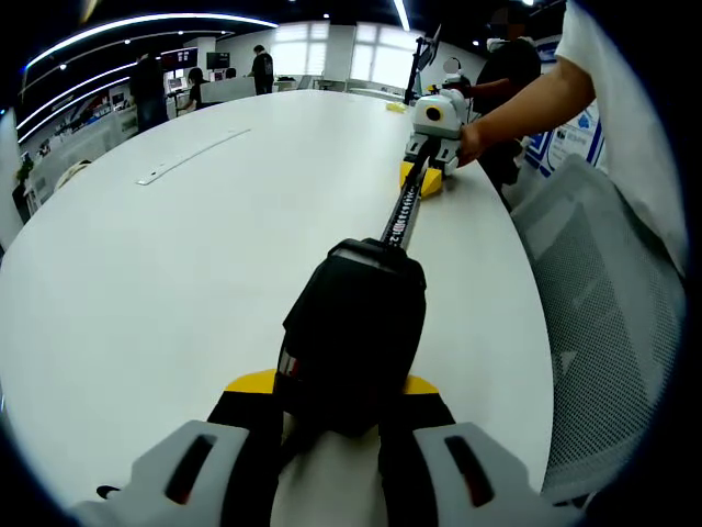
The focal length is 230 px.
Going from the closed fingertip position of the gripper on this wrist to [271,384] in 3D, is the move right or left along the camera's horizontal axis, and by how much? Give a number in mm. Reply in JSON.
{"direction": "left", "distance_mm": 35}

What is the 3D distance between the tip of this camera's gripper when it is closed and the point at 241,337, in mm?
73

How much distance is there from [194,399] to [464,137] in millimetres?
469

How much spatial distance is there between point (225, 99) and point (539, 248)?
238.7 cm

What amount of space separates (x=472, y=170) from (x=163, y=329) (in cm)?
62.6

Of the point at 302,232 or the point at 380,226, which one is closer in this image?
the point at 302,232

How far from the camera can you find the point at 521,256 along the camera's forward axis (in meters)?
0.248

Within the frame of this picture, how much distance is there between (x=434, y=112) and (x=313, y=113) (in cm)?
51.6

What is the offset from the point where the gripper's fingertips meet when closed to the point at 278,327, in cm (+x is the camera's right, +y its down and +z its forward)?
(-4.6, -2.0, 3.0)

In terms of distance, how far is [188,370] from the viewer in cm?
11.3

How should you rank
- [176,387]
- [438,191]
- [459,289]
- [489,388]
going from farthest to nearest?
[438,191] > [459,289] > [489,388] > [176,387]

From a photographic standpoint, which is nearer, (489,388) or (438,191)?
(489,388)

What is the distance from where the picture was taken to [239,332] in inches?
5.46

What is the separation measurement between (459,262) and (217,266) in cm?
22.6

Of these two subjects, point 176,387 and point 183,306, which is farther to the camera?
point 183,306

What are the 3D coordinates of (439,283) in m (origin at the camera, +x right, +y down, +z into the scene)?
(0.086, 0.013, 0.192)

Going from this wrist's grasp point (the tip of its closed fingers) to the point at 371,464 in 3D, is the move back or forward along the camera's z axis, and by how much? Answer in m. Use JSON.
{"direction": "back", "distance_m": 0.022}

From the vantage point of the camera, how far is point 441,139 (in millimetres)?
303

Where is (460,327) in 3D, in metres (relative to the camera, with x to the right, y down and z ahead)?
(0.094, 0.047, 0.163)

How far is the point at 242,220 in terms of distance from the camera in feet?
0.707

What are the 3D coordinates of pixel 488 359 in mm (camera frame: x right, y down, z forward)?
(115, 71, 145)

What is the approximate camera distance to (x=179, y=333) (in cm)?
12.8

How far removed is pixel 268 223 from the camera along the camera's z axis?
0.216m

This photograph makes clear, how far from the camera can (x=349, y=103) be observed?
3.026 feet

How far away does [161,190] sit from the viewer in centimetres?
24.5

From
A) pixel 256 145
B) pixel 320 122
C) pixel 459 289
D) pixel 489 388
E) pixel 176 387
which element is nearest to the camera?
pixel 176 387

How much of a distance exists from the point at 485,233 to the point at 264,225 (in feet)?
0.897
